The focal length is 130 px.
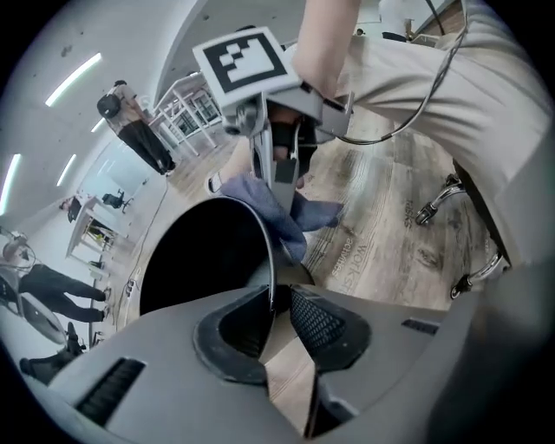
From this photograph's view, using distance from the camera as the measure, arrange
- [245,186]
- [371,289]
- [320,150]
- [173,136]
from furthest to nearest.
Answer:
1. [173,136]
2. [320,150]
3. [371,289]
4. [245,186]

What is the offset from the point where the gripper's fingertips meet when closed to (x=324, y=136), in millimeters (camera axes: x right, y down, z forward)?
(44, -149, 18)

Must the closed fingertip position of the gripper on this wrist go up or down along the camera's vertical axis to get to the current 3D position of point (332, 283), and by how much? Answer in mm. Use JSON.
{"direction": "down", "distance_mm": 89}

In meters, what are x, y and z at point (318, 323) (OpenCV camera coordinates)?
(0.025, 0.063, 0.067)

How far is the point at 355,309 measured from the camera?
6.0 centimetres

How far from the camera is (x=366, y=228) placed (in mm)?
307

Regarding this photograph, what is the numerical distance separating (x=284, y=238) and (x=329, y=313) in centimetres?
10.1

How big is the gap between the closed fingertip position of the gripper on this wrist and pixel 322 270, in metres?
0.223

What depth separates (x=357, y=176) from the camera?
0.401 m

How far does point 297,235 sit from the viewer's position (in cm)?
15.6

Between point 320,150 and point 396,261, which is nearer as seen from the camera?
point 396,261

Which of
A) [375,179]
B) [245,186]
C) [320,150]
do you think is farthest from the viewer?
[320,150]

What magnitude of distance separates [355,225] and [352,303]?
305mm

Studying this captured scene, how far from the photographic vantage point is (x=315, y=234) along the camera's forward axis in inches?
13.94

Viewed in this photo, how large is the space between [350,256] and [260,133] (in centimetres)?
31.2

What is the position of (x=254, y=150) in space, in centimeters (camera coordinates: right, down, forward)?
(-3.0, -8.9, 15.0)

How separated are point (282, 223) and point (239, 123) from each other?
0.384 feet

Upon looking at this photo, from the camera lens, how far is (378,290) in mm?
228

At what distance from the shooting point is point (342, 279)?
0.271 m

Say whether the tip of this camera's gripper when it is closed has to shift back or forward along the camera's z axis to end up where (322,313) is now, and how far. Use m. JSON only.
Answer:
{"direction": "back", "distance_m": 0.045}

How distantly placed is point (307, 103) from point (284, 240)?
5.52 inches

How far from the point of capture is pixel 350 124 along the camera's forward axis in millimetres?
605

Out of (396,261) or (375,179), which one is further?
(375,179)

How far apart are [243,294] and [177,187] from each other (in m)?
1.416

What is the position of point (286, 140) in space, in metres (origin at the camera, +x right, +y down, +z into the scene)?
(0.007, -0.077, 0.111)

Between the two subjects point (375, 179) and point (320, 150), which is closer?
point (375, 179)

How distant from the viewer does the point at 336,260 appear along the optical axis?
298mm
